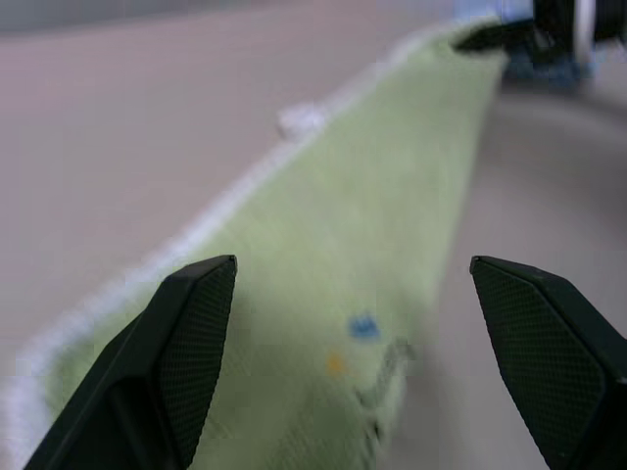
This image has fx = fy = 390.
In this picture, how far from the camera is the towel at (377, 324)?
About 0.148 m.
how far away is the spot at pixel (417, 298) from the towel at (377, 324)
They're about 0.026 m apart.
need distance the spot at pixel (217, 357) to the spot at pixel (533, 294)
roughly 0.068 m
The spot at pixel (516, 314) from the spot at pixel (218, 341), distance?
Looks like 0.066 m.
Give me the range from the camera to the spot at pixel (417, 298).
The spot at pixel (417, 298) sits about 0.163 m away.
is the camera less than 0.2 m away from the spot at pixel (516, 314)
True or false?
true
